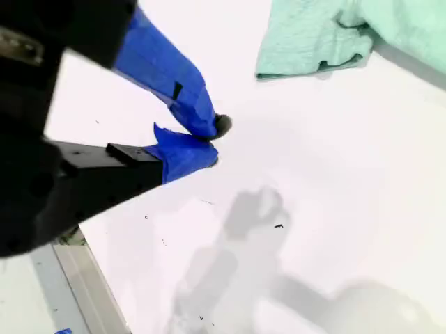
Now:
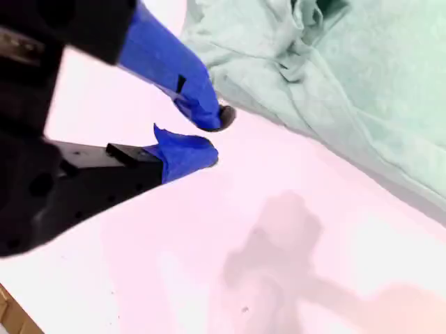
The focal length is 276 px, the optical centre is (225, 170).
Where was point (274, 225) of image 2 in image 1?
[373, 151]
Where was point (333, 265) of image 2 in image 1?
[435, 221]
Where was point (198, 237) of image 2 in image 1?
[265, 141]
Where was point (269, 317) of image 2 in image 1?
[315, 254]
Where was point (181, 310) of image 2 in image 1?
[210, 214]
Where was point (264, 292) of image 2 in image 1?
[322, 225]
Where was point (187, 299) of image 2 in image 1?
[221, 204]
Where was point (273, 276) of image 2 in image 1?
[343, 210]
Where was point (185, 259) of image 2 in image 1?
[238, 161]
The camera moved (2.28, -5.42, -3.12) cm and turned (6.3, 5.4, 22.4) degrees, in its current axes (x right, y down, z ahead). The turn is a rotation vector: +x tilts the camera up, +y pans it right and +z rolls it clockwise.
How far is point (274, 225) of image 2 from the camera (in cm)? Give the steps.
Match in image 1: (373, 151)
Lens distortion: small
Without the rotation = (373, 151) rotated by (-6.3, -5.4, -22.4) degrees = (329, 134)
Shift in y = 134 - 225 = -91 px
Pixels from centre = 134 - 170 = -36 px
Depth = (focal length * move down - pixels from centre * move ahead) / shift = (276 * (-5.42) - (-36) * (-3.12)) / (-91) = (-1495.92 - 112.32) / (-91) = -1608.24 / (-91) = 17.7 cm
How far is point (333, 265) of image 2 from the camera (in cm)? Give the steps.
Match in image 1: (435, 221)
Lens distortion: small
Without the rotation = (435, 221) rotated by (-6.3, -5.4, -22.4) degrees = (408, 173)
Shift in y = 173 - 265 = -92 px
Pixels from centre = 173 - 170 = 3 px
Depth = (focal length * move down - pixels from centre * move ahead) / shift = (276 * (-5.42) - 3 * (-3.12)) / (-92) = (-1495.92 - (-9.36)) / (-92) = -1486.56 / (-92) = 16.2 cm
